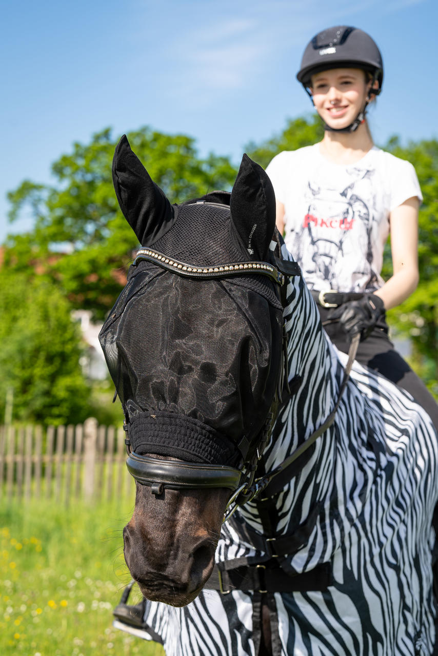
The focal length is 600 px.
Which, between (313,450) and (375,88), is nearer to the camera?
(313,450)

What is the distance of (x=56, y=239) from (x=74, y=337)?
10.0 m

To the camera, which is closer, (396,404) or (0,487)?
(396,404)

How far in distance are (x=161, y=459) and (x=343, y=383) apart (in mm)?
1027

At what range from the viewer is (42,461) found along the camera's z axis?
11664 millimetres

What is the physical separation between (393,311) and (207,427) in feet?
65.9

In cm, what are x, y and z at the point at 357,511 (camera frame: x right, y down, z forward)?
(49, 65, 211)

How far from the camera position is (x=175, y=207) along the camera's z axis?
170cm

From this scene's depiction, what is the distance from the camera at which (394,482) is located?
7.67 feet

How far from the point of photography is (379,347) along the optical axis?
3.05 m

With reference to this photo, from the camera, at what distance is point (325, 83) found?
133 inches

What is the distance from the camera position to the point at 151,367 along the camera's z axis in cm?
143

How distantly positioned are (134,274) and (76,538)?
7089mm

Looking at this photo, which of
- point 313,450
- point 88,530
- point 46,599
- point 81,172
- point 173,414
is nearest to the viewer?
point 173,414

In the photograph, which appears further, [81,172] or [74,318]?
[81,172]

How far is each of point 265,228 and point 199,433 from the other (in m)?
0.58

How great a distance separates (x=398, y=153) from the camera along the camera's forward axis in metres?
22.6

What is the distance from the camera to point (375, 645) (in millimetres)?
2139

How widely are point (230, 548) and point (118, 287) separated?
2582 centimetres

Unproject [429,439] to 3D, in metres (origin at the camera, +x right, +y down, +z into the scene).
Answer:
(0.96, 0.51, 2.72)

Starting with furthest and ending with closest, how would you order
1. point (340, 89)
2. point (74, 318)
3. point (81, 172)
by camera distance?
1. point (81, 172)
2. point (74, 318)
3. point (340, 89)

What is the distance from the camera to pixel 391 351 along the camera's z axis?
10.1 ft

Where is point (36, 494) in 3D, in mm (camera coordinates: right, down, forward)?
(-3377, 3074, 11062)
